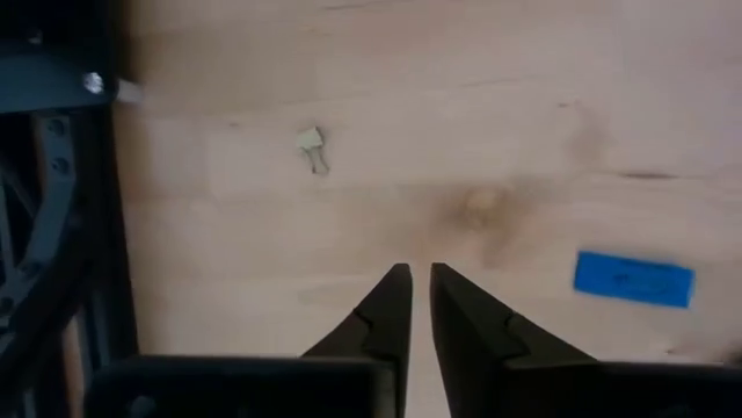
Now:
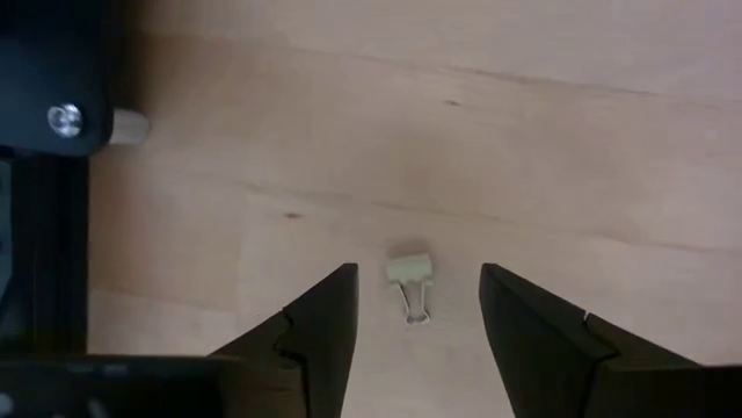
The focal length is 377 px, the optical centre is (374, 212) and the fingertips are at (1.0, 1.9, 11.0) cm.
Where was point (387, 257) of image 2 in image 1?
[296, 133]
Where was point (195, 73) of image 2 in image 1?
[163, 53]
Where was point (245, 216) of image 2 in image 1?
[205, 134]
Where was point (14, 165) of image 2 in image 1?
[69, 117]
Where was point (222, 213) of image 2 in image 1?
[192, 135]
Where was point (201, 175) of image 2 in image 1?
[176, 115]
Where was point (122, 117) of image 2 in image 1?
[124, 83]
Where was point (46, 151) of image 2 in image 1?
[85, 104]
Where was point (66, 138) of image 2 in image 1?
[95, 93]
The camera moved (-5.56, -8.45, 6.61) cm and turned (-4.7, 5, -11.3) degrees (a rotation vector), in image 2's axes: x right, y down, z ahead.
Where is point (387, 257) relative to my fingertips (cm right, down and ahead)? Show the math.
In image 1: (296, 133)
Lens distortion: small
Without the rotation = (296, 133) rotated by (4.7, -5, 11.3) degrees = (280, 80)
Disparity in y = 80 - 257 = -177 px
Pixels from centre = 80 - 212 = -132 px
Depth = (focal length * move down - pixels from centre * move ahead) / disparity = (377 * (-8.45) - (-132) * 6.61) / (-177) = (-3185.65 - (-872.52)) / (-177) = -2313.13 / (-177) = 13.1 cm
Right of the camera = (x - centre x) * depth / focal length = (387 - 374) * 13.1 / 377 = 0.5 cm
Down from the camera = (y - centre y) * depth / focal length = (257 - 212) * 13.1 / 377 = 1.6 cm
From the fingertips = (right, down, depth) - fingertips = (0.5, 1.6, 13.1) - (1.0, 1.9, 11.0) = (-0.5, -0.3, 2.1) cm
Between the fingers? no
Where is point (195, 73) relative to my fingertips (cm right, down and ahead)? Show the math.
In image 1: (163, 53)
Lens distortion: small
Without the rotation = (163, 53) rotated by (4.7, -5, 11.3) degrees = (150, -41)
Disparity in y = -41 - 73 = -114 px
Pixels from centre = -41 - 212 = -253 px
Depth = (focal length * move down - pixels from centre * move ahead) / disparity = (377 * (-8.45) - (-253) * 6.61) / (-114) = (-3185.65 - (-1672.33)) / (-114) = -1513.32 / (-114) = 13.3 cm
Right of the camera = (x - centre x) * depth / focal length = (195 - 374) * 13.3 / 377 = -6.3 cm
Down from the camera = (y - centre y) * depth / focal length = (73 - 212) * 13.3 / 377 = -4.9 cm
From the fingertips = (right, down, depth) - fingertips = (-6.3, -4.9, 13.3) - (1.0, 1.9, 11.0) = (-7.3, -6.8, 2.3) cm
Between the fingers? no
